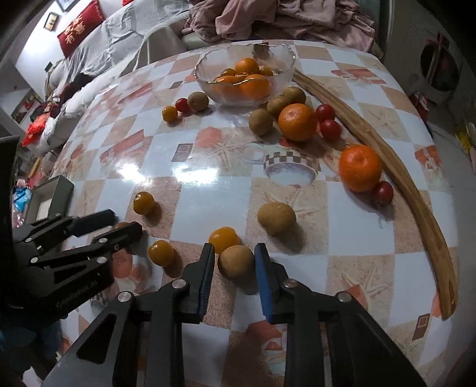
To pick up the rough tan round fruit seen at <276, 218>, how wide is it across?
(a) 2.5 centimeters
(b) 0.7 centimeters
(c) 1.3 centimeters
(a) 2.5 centimeters
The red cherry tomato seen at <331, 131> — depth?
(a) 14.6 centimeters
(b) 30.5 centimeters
(a) 14.6 centimeters
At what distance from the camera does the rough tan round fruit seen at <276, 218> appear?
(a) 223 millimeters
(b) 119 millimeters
(b) 119 millimeters
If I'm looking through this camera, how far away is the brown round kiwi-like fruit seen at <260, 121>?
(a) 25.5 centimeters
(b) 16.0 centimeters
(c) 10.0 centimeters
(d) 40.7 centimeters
(b) 16.0 centimeters
